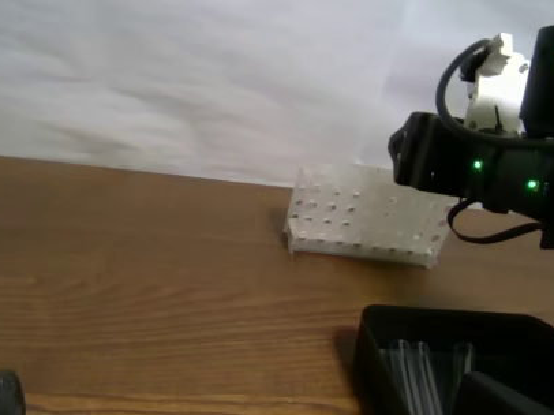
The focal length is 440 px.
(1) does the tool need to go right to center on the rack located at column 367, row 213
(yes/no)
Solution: yes
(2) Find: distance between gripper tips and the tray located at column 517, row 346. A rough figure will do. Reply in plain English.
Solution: Straight-line range from the fingertips to the tray located at column 517, row 346: 16 inches.
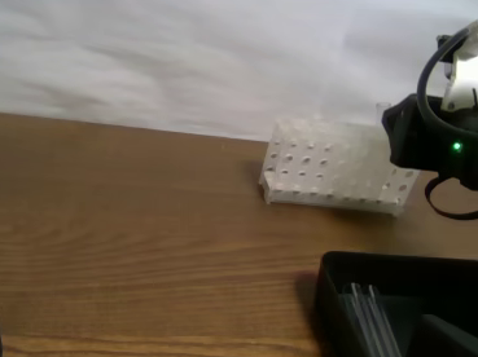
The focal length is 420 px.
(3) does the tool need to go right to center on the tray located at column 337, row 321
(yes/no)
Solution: yes
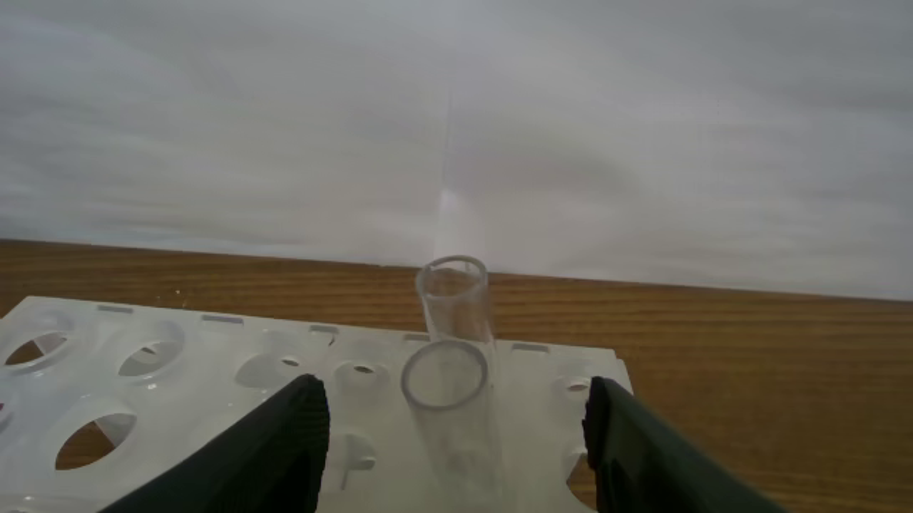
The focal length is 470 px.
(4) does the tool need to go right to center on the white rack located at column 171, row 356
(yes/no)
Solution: no
